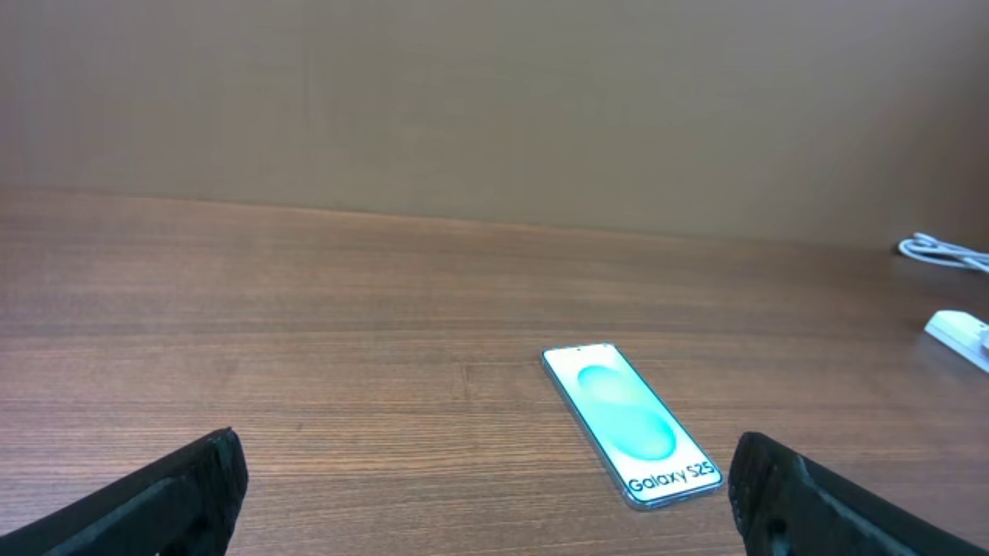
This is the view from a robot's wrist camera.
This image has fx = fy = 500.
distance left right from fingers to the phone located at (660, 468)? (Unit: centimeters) Right 10.5 cm.
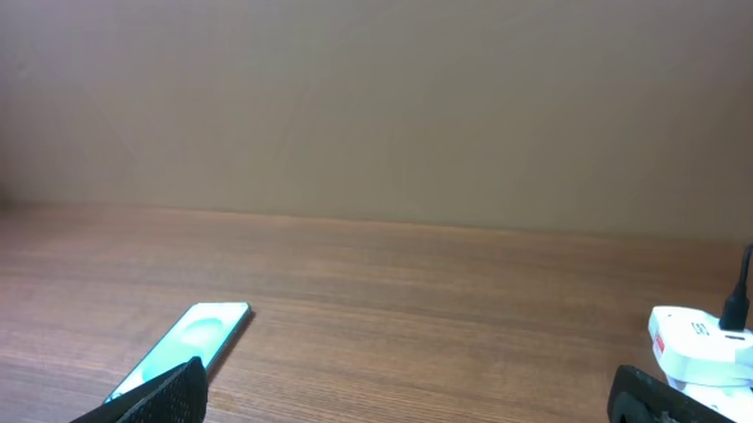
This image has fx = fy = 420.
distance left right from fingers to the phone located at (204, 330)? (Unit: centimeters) Left 20.4 cm.
